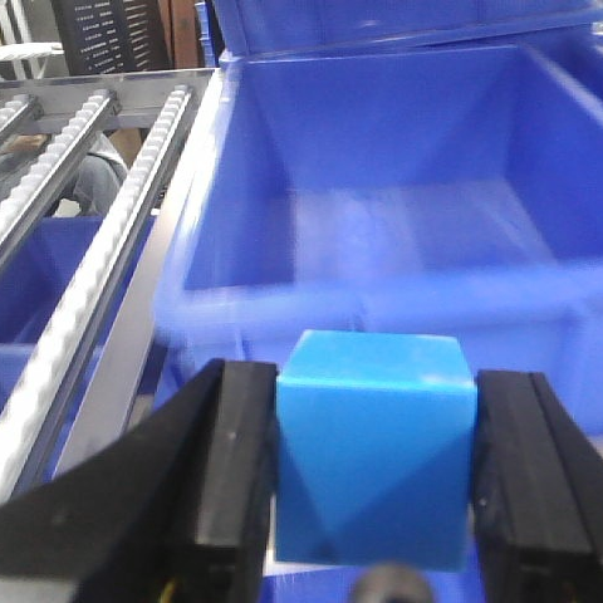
Question: 2.3 in wide hole, the blue block at [377, 408] pass or not
Format: JSON
Answer: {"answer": true}

Question: Give me the range from the camera to the blue block at [377, 408]. (in inches) Format: JSON
Answer: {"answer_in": 4.0}

Question: I want to know how far the deep-blue bin at [455, 194] is from the camera. (in inches) Format: JSON
Answer: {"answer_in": 30.4}

